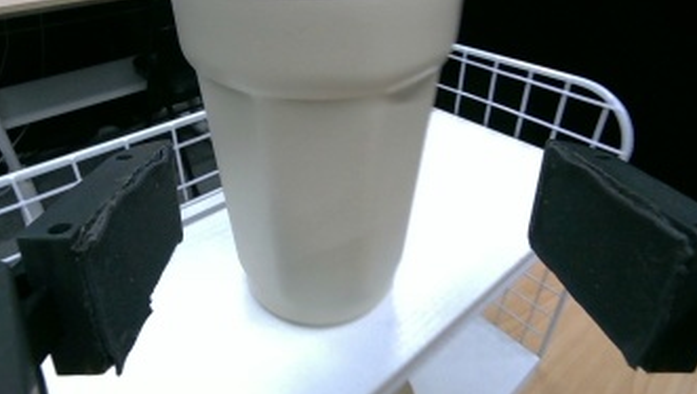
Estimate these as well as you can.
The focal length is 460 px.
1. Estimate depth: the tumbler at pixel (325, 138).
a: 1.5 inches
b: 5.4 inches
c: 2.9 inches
b
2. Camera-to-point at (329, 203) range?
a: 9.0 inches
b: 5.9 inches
b
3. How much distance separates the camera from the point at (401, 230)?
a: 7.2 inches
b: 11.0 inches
a
